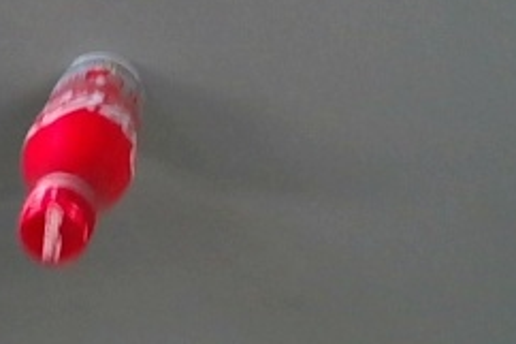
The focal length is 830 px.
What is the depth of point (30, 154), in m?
0.345
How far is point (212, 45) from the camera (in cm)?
46.0
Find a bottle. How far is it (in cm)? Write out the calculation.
Location: (77, 159)
Edge pixels: (22, 152), (132, 165)
Size in pixels = sqrt((132 - 22)^2 + (165 - 152)^2) = 111 px
Real size ≈ 4.6 cm
Distance = focal length * real size / size in pixels = 830 * 4.6 / 111 = 34.4 cm
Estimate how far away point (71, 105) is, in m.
0.375
